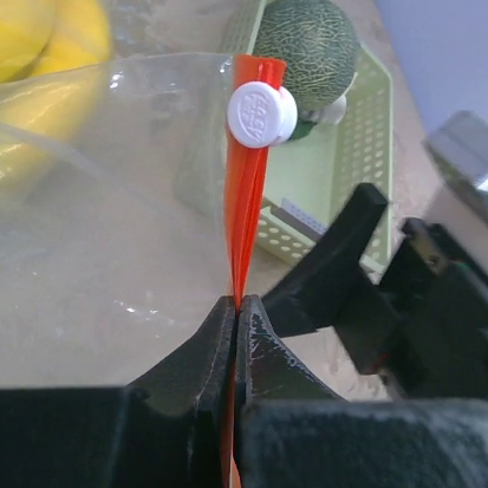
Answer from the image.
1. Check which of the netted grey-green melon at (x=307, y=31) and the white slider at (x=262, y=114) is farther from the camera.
The netted grey-green melon, it's more distant.
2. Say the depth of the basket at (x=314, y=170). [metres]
It's 0.544 metres away.
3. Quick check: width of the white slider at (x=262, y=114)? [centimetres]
Approximately 1.8 centimetres.
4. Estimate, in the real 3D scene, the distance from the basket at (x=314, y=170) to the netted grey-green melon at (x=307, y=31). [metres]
Approximately 0.166 metres.
